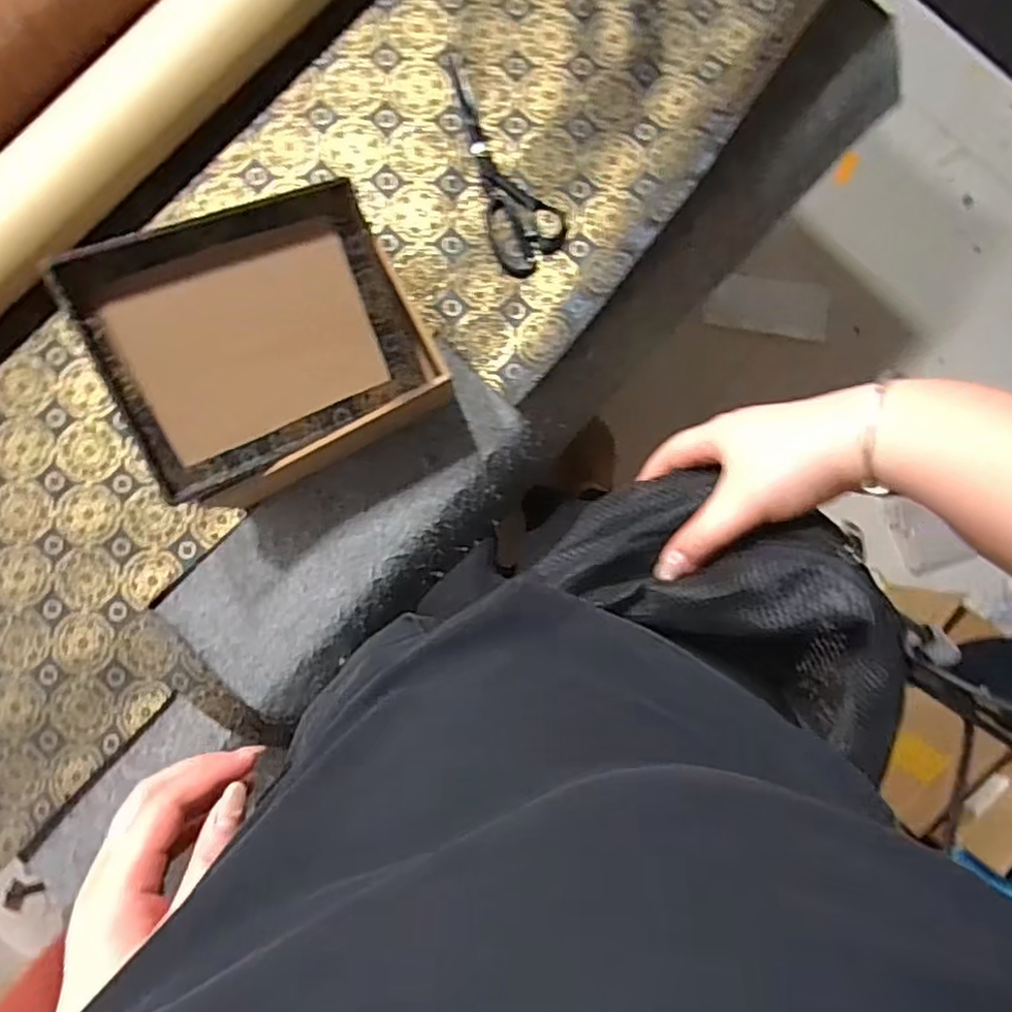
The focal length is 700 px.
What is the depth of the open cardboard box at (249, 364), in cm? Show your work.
Edge pixels: (115, 403), (388, 261)
Real size parallel to the image plane ≈ 27.1 cm
Size in pixels = √((388 − 115)² + (403 − 261)²) = 308 px
Depth = focal length × real size / size in pixels = 700 × 27.1 / 308 = 61.6 cm
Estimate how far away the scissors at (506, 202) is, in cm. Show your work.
Edge pixels: (443, 64), (567, 236)
Real size parallel to the image plane ≈ 22.4 cm
Size in pixels = √((567 − 443)² + (236 − 64)²) = 212 px
Depth = focal length × real size / size in pixels = 700 × 22.4 / 212 = 74.0 cm
